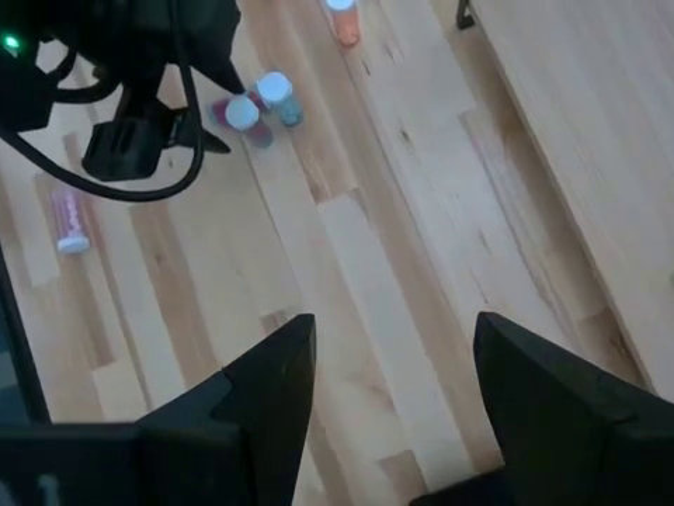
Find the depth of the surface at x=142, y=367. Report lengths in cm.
44.0 centimetres
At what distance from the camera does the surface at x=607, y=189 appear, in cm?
35.4 centimetres
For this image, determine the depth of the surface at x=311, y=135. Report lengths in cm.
44.1 centimetres
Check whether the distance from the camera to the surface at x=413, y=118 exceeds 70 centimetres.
no
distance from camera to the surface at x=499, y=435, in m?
0.090 metres
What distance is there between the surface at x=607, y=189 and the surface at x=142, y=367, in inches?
17.4 inches
